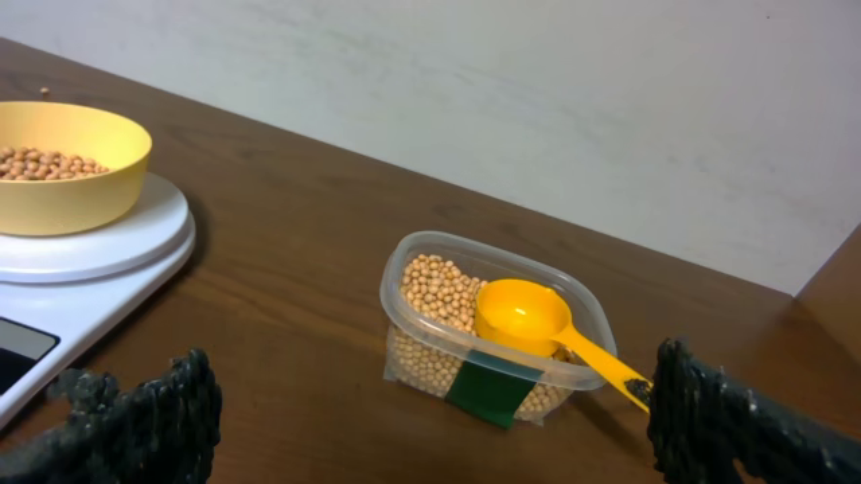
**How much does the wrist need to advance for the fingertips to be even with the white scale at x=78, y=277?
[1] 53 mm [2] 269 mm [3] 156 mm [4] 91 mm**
3

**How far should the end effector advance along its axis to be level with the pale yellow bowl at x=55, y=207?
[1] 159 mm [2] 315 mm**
1

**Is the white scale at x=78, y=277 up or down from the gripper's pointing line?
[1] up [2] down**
2

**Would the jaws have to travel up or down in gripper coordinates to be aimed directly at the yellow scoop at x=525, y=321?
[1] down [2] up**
1

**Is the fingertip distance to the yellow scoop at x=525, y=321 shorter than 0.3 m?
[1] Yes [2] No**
1

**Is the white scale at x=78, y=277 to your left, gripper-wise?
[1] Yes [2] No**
1

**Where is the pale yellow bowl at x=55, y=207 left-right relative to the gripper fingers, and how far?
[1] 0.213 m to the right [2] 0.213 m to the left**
2

